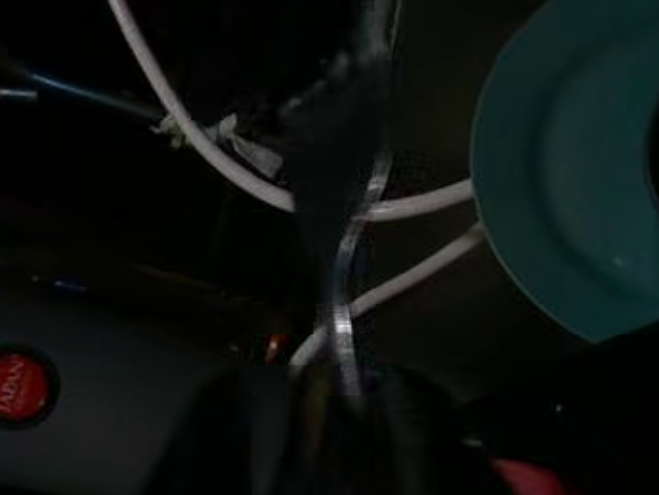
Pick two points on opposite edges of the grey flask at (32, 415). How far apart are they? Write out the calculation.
Physical span: about 11.4 cm
Opposite edges: (15, 487), (62, 298)
Span in pixels = sqrt((62 - 15)^2 + (487 - 298)^2) = 195 px
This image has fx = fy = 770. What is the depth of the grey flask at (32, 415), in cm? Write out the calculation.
Depth = focal length * physical span / span in pixels = 770 * 11.4 / 195 = 45.0 cm
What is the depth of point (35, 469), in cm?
44.0
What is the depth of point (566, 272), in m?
0.355
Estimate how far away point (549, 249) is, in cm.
36.1
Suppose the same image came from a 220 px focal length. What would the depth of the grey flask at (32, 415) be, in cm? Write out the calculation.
Depth = focal length * physical span / span in pixels = 220 * 11.4 / 195 = 12.9 cm
